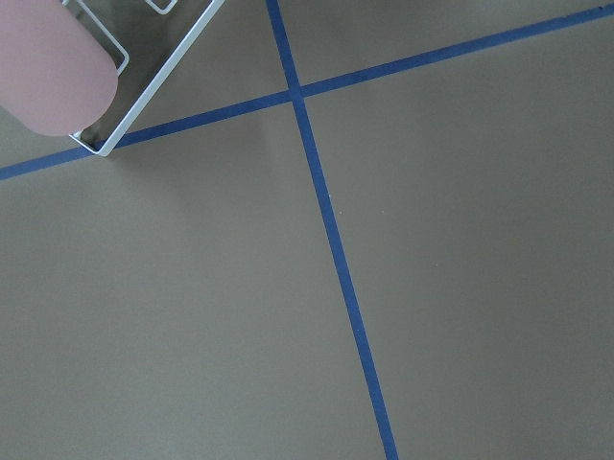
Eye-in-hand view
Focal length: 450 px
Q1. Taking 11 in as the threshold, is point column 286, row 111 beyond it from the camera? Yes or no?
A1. yes

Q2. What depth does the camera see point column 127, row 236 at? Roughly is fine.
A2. The range from the camera to point column 127, row 236 is 38 cm.

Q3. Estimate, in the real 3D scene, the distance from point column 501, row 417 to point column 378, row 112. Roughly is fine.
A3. Taking depth into account, point column 501, row 417 and point column 378, row 112 are 28 cm apart.

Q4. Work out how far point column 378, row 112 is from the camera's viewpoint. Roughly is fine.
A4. Seen from the camera, point column 378, row 112 lies at a depth of 37 cm.

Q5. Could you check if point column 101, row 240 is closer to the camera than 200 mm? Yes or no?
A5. no

